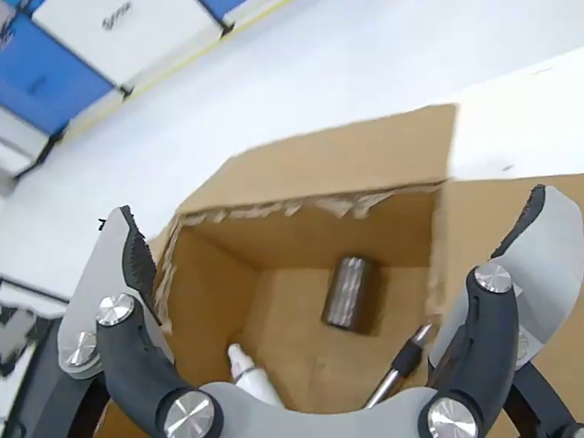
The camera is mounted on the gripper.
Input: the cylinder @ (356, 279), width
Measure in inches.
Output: 2.2 inches
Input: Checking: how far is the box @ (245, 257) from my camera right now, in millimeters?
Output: 466 millimeters
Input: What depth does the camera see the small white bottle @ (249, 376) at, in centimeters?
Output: 40.2 centimeters
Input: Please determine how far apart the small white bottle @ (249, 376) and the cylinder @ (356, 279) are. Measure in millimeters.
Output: 165 millimeters
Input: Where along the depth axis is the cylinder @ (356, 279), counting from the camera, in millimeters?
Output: 382 millimeters
